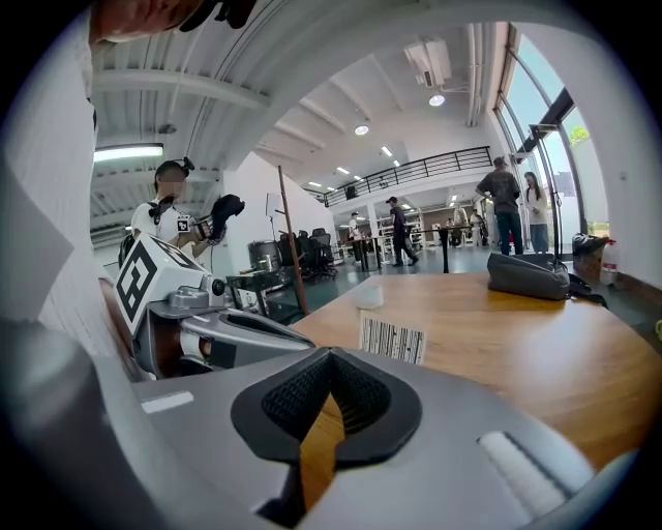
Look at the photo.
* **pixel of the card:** column 391, row 339
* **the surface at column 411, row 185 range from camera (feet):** 15.8
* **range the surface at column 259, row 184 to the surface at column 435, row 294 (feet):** 11.8
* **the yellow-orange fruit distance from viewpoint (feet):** not in view
